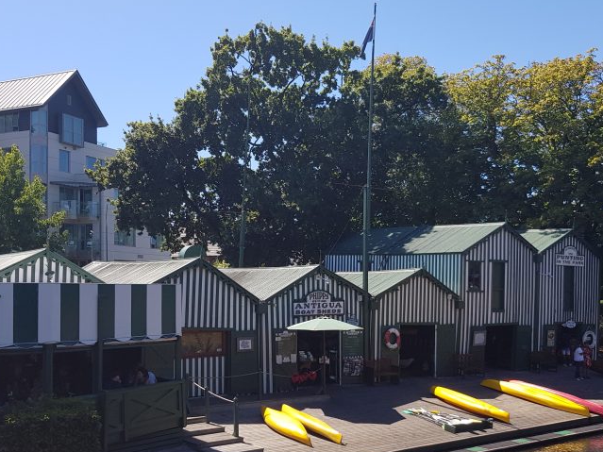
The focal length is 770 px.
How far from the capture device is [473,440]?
69.1ft

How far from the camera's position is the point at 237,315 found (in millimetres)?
24238

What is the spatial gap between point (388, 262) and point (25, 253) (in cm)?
1859

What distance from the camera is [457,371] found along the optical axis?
97.2ft

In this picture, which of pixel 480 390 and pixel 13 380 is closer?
pixel 13 380

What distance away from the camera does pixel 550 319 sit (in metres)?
34.0

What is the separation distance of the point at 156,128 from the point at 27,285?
28185 mm

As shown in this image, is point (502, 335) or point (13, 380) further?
point (502, 335)

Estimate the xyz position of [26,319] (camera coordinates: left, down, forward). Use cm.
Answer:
(557, 190, 1559)

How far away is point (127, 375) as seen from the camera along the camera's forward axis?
19.3 metres

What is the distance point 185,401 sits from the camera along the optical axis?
1837 centimetres

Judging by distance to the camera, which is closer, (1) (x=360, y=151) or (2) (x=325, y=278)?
(2) (x=325, y=278)

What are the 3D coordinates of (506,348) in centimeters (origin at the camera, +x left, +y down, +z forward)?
(-892, 534, 3283)

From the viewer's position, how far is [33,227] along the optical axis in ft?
130

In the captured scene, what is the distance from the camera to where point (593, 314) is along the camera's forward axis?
36.2m

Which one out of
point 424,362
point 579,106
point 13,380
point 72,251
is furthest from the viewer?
point 72,251

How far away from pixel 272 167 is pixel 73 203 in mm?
19137

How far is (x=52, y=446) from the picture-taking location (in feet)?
43.9

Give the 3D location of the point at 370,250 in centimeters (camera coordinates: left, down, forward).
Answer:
(-326, 116, 3609)

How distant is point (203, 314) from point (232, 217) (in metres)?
20.9

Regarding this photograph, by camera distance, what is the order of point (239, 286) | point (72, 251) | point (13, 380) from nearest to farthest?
point (13, 380) < point (239, 286) < point (72, 251)

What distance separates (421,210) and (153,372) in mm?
27625

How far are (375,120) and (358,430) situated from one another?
25673mm
